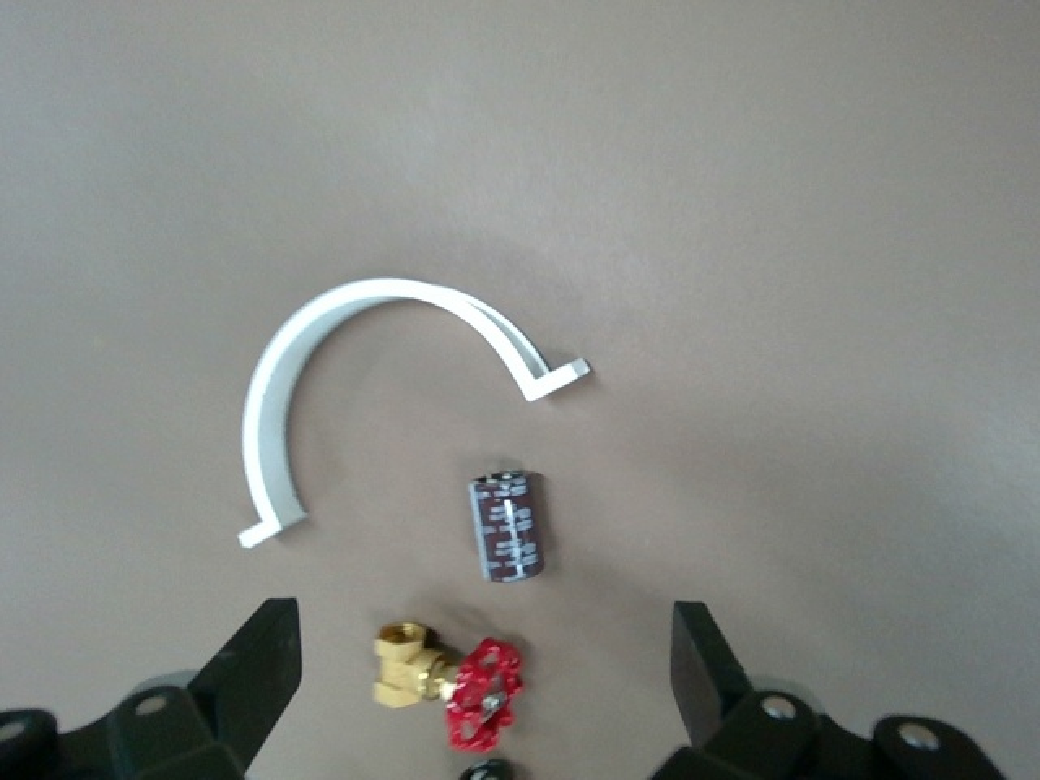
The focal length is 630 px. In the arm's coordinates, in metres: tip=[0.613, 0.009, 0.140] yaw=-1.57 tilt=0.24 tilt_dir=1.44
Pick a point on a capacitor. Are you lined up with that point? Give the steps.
Capacitor: at (506, 524)
Where the gripper would land: (576, 508)
Error right in the image ≈ -0.027 m
Error up in the image ≈ -0.001 m
Image right, in the arm's axes = (cos(yaw), sin(yaw)) = (cos(-1.57), sin(-1.57)) = (0.001, -1.000)
Image up, in the arm's axes = (-sin(yaw), cos(yaw)) = (1.000, 0.001)
Move = error right × image right + error up × image up = -0.027 × (0.001, -1.000) + (-0.001) × (1.000, 0.001) = (-0.001, 0.027) m
New position = tip + move = (0.613, 0.009) + (-0.001, 0.027) = (0.612, 0.036) m
Distance to move = √((-0.001)² + 0.027²) = 0.027 m
Lined up (within 0.02 m)? 0.027 ≥ 0.02, so no
